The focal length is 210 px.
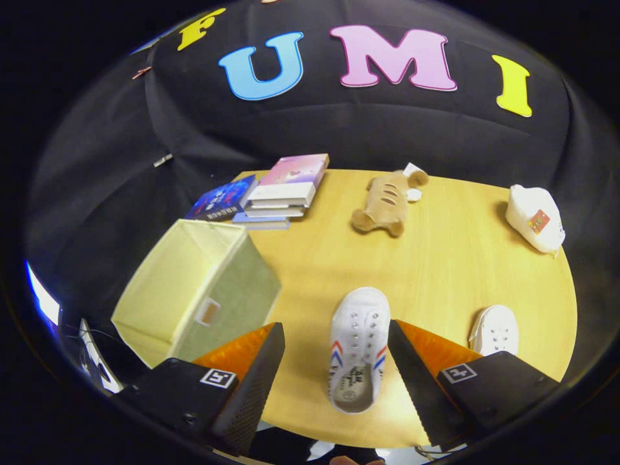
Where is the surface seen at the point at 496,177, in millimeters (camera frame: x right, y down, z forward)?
(673, -249, 526)

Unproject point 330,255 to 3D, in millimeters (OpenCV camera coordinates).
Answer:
(42, 55, 440)

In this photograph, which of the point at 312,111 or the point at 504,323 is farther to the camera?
the point at 312,111

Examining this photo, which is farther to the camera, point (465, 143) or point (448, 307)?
point (465, 143)

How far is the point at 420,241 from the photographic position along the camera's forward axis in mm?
402

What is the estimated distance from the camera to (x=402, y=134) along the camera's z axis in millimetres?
564

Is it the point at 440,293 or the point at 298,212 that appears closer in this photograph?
the point at 440,293

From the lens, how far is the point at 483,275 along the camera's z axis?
29.3 centimetres

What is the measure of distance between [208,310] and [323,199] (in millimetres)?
470

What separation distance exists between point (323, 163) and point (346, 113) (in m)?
0.227

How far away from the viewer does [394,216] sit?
421 mm

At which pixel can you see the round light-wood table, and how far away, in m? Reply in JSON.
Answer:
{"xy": [434, 258], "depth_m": 0.360}

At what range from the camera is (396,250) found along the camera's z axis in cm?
40.2

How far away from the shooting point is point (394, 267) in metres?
0.374

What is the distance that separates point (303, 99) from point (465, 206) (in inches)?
24.48

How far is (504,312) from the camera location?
193 millimetres

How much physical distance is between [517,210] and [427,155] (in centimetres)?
38.0

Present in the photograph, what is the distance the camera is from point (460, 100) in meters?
0.393
